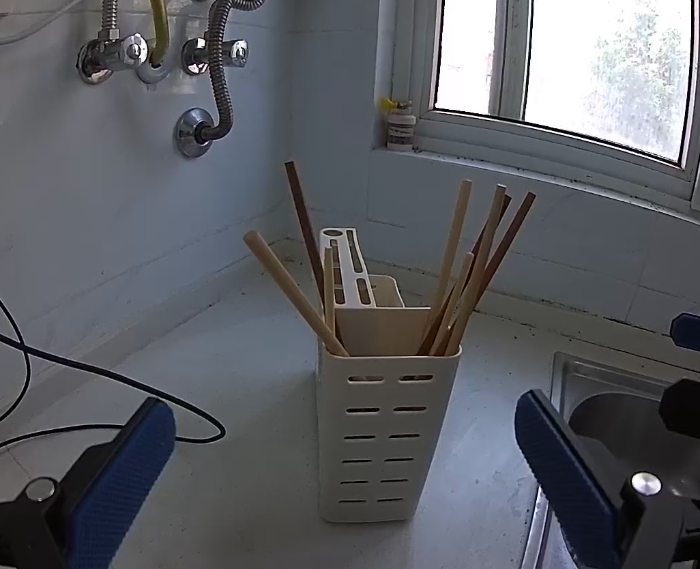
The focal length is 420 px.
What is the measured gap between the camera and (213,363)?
18.46 inches

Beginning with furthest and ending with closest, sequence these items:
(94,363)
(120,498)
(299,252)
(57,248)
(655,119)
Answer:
(299,252), (655,119), (94,363), (57,248), (120,498)

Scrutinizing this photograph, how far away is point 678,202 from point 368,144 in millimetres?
496

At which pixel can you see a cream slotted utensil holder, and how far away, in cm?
[388,428], 24.4 cm

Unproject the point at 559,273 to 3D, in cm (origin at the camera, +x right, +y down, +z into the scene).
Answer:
(30.6, -1.6, 56.0)

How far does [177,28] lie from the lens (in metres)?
0.396

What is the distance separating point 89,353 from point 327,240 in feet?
1.000

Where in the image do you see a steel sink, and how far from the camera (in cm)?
(627, 441), 46.7 cm

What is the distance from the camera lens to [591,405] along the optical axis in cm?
45.7

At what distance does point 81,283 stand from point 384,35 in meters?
0.540

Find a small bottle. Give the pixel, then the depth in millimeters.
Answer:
(400,127), 612 millimeters

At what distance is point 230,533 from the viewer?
0.275 m

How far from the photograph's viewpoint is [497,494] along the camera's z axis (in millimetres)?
322

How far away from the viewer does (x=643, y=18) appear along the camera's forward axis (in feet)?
1.445

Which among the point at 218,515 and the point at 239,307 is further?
the point at 239,307

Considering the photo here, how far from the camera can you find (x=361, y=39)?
1.824ft

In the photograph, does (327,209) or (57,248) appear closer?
(57,248)

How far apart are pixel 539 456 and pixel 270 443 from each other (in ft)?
1.056

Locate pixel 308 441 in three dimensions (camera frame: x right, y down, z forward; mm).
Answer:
(-39, 147, 375)

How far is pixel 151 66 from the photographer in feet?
1.257
